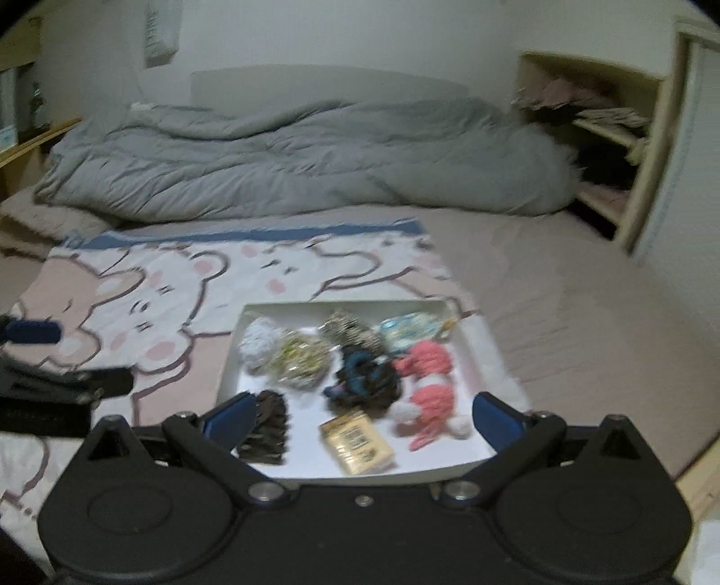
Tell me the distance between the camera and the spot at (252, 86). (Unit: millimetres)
1036
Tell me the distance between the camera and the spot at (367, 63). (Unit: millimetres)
1072
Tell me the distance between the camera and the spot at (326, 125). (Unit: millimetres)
1022
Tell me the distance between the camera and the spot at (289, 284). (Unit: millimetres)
604
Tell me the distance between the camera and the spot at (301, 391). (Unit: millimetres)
416
